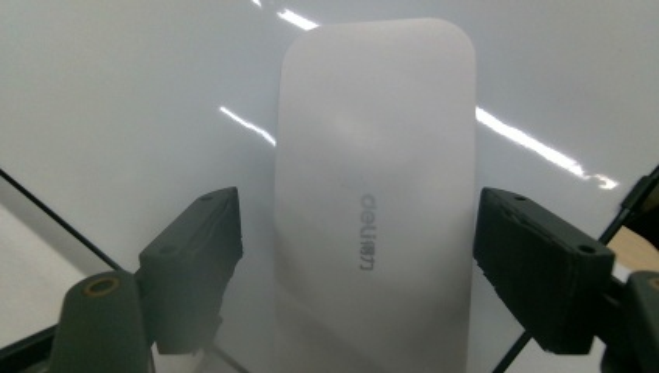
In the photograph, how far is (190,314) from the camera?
2.66 inches

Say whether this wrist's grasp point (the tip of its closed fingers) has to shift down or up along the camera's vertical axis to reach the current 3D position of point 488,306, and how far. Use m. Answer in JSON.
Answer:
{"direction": "down", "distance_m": 0.037}

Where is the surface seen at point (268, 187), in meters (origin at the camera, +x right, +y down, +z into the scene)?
(-0.025, 0.000, 0.137)

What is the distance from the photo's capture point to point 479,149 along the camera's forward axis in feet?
0.396

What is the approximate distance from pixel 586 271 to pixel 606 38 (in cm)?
9.4

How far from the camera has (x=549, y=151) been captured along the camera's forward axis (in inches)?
4.56

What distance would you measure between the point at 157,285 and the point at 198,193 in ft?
0.275

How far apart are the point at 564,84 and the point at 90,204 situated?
20.1cm

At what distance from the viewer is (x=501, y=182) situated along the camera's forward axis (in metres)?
0.119

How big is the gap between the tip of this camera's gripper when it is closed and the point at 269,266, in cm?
5.0

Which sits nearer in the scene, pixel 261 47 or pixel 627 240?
pixel 261 47

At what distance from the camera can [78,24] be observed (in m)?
0.157

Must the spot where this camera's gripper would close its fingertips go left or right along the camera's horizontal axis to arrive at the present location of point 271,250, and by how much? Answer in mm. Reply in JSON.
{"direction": "left", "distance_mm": 32}

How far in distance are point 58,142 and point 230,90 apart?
0.092 metres

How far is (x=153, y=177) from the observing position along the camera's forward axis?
14.9 centimetres

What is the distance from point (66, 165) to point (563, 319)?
19.8cm

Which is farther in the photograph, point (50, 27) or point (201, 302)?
point (50, 27)

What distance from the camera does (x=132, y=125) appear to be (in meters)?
0.151

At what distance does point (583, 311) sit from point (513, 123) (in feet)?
0.239

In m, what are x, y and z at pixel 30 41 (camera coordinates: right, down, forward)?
(-0.145, -0.070, 0.163)

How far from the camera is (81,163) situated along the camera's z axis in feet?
0.516

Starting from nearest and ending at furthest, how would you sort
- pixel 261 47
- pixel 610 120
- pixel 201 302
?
pixel 201 302, pixel 610 120, pixel 261 47

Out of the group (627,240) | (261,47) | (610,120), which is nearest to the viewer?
(610,120)

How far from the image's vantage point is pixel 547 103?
0.381 feet

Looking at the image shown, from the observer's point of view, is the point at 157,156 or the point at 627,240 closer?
the point at 157,156

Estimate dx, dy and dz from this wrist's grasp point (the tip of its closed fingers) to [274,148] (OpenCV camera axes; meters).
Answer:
(-0.031, -0.022, 0.024)

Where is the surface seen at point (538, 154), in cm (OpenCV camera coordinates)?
(7.3, -1.1, 11.6)
